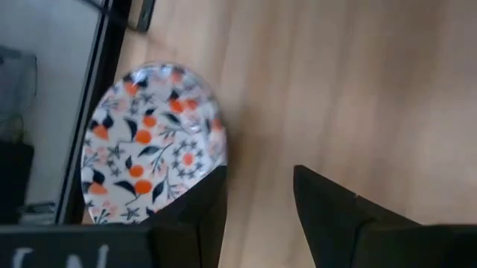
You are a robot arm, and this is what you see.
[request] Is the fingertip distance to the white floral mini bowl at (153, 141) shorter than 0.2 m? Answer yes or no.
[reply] Yes.
